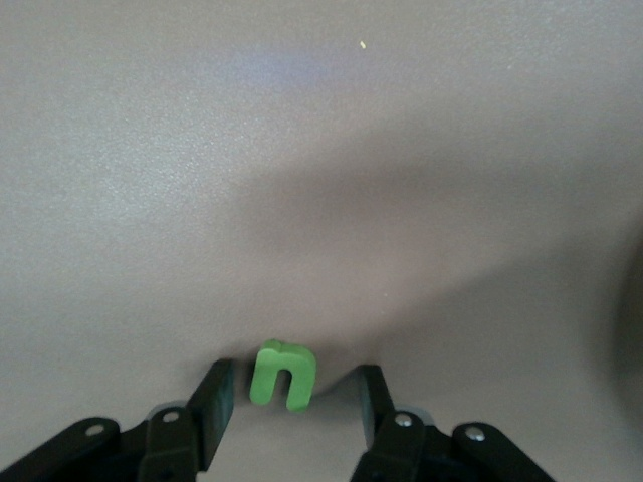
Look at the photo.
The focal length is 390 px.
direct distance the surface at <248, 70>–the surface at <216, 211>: 0.051 metres
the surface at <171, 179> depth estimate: 0.142 metres
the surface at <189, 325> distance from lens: 0.153 metres
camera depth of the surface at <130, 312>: 0.152 metres
